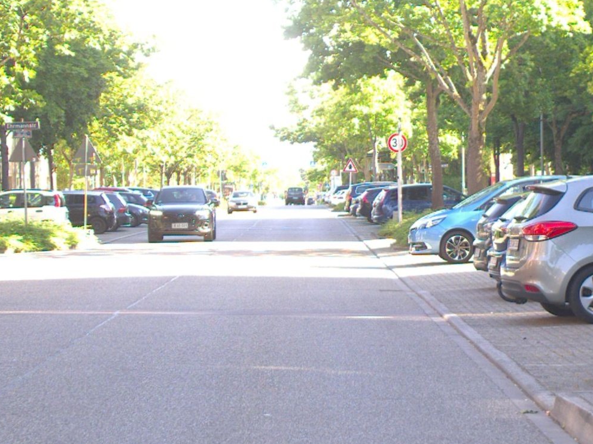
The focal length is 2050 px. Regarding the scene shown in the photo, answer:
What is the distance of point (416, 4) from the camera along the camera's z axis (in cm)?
6070

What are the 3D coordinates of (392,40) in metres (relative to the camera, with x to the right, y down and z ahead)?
(2.85, -5.35, 60.99)

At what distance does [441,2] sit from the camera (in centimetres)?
6008

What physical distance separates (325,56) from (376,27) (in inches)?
248

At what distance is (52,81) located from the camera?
215 ft

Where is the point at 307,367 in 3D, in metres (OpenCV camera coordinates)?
(0.09, 1.20, 16.95)

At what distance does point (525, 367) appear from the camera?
16804 millimetres

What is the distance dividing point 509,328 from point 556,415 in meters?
7.69

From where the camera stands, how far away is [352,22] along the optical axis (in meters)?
54.9

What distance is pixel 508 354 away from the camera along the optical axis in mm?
18312

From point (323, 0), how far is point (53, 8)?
6.93 meters

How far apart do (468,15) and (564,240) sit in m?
35.1

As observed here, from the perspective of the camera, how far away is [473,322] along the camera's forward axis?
2267 centimetres

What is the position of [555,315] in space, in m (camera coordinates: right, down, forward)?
(2.89, 1.04, 22.80)

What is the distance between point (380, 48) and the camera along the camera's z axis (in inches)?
2491

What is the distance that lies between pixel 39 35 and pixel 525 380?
39.0 m

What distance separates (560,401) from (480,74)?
157 feet

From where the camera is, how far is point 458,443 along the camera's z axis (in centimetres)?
1220
